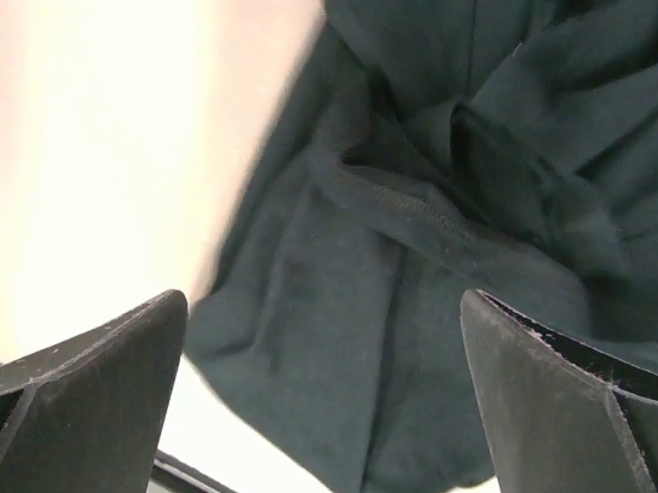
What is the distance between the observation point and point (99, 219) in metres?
0.314

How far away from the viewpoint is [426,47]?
7.48 inches

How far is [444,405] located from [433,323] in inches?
1.80

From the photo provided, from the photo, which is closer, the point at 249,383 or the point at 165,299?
the point at 165,299

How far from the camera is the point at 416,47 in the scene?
0.192 m

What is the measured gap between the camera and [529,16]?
181 mm

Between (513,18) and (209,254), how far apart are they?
20.7 cm

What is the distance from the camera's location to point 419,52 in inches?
7.59

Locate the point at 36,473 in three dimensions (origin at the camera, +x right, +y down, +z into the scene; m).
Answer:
(-0.045, 0.035, 0.074)

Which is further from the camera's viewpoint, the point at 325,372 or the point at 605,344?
the point at 325,372

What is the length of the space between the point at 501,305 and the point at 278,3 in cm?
17.6

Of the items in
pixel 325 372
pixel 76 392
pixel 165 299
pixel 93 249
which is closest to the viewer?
pixel 76 392

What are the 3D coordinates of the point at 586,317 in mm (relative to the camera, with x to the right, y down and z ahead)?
(103, 28, 188)

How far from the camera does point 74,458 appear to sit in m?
0.084

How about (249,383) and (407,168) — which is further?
(249,383)

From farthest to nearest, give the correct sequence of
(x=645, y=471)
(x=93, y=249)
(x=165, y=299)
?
(x=93, y=249) > (x=165, y=299) > (x=645, y=471)

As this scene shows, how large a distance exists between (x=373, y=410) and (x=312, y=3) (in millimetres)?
202

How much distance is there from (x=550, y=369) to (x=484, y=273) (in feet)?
0.345

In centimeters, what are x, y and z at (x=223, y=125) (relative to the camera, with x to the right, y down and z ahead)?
(-5.7, -6.6, 25.7)

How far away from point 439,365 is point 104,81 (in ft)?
0.791

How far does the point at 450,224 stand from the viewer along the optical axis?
0.190 metres

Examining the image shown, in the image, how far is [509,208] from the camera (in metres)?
0.192

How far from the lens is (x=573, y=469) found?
0.268 ft
